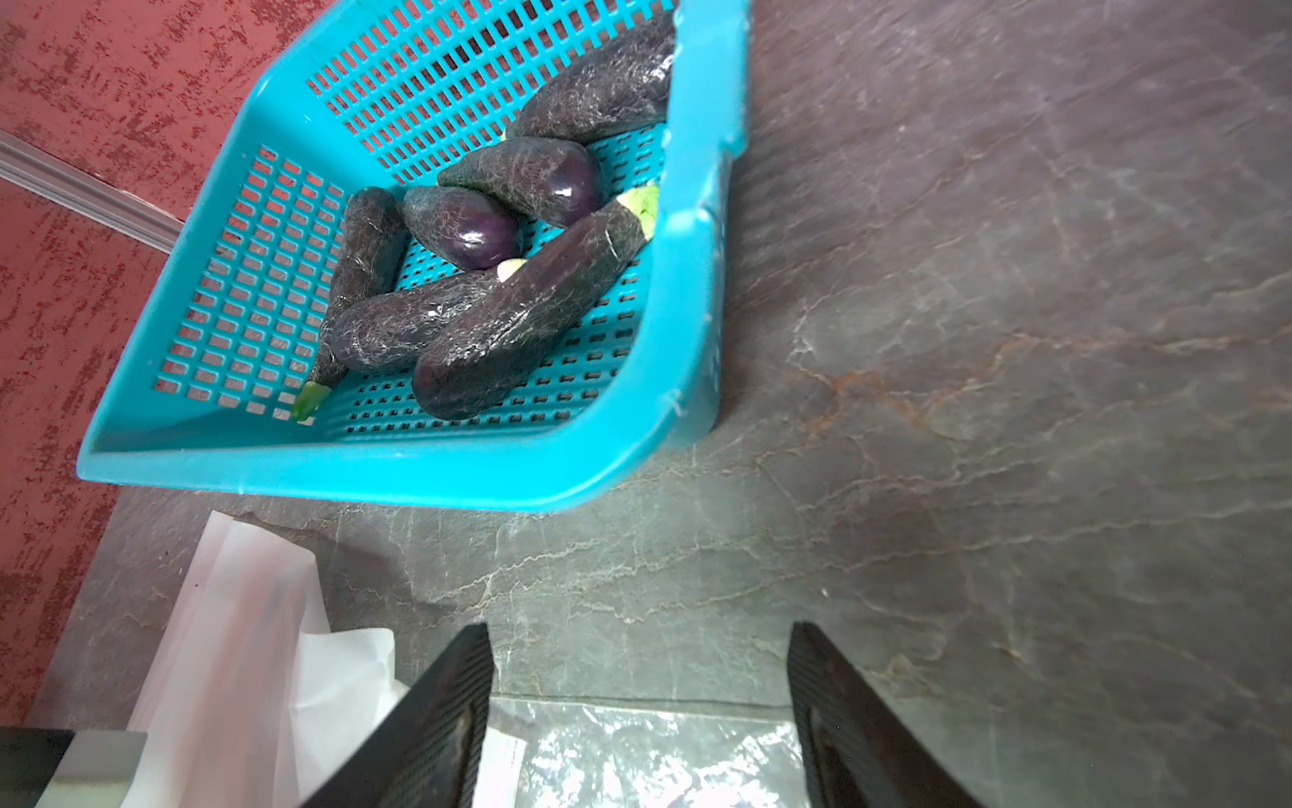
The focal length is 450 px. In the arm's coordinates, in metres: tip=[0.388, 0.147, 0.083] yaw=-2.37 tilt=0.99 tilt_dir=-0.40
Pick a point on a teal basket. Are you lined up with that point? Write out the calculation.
Teal basket: at (397, 88)
Going straight down, the gripper lands at: (748, 640)
Error right in the picture ~ -0.177 m
Error up in the picture ~ 0.289 m
Picture right, in the arm's axes = (cos(yaw), sin(yaw)) = (cos(-2.37), sin(-2.37)) = (-0.717, -0.697)
Picture up, in the arm's axes = (-sin(yaw), cos(yaw)) = (0.697, -0.717)
Move = error right * picture right + error up * picture up = -0.177 * (-0.717, -0.697) + 0.289 * (0.697, -0.717) = (0.328, -0.084) m
Goal = tip + move = (0.388, 0.147) + (0.328, -0.084) = (0.716, 0.063) m
Length of the move = sqrt(0.328**2 + (-0.084)**2) = 0.339 m
Lined up (within 0.02 m)? 0.339 >= 0.02, so no
